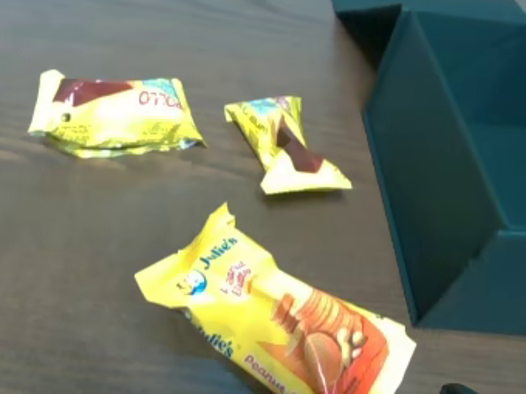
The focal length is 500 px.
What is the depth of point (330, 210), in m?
0.30
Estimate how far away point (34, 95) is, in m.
0.35
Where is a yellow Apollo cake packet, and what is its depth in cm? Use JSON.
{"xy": [104, 116], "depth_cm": 29.9}
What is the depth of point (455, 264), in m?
0.22
